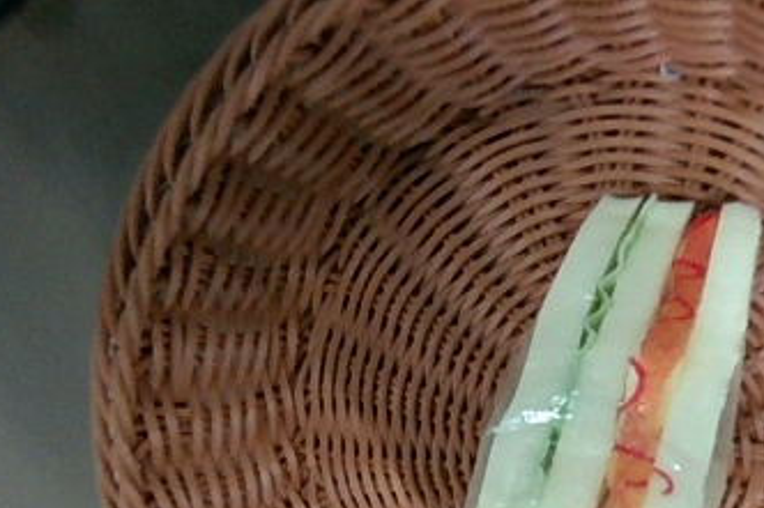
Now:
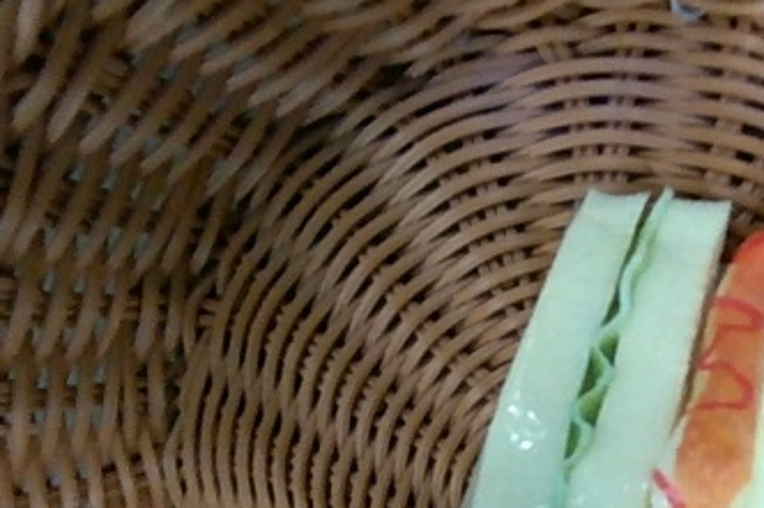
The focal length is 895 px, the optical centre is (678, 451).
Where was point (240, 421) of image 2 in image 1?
[354, 360]
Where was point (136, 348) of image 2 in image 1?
[282, 307]
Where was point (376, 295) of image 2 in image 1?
[456, 267]
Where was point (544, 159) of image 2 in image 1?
[574, 173]
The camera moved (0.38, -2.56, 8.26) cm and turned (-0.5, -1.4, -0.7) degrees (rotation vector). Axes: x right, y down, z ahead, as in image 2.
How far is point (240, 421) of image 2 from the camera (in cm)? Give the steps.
Match in image 1: (354, 360)
Lens distortion: small
Corrected for the turn = (354, 360) rotated by (0.5, 1.4, 0.7) degrees = (379, 349)
Shift in x = 379 − 240 = 139 px
Pixels from centre = 379 − 678 = -299 px
Depth = (focal length × move right − pixels from centre × move ahead) ÷ shift = (895 × 0.38 − (-299) × 8.26) ÷ 139 = (340.1 − (-2469.74)) ÷ 139 = 2809.84 ÷ 139 = 20.2 cm
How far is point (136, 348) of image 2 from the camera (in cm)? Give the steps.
Match in image 1: (282, 307)
Lens distortion: small
Corrected for the turn = (282, 307) rotated by (0.5, 1.4, 0.7) degrees = (309, 296)
Shift in x = 309 − 136 = 173 px
Pixels from centre = 309 − 678 = -369 px
Depth = (focal length × move right − pixels from centre × move ahead) ÷ shift = (895 × 0.38 − (-369) × 8.26) ÷ 173 = (340.1 − (-3047.94)) ÷ 173 = 3388.04 ÷ 173 = 19.6 cm
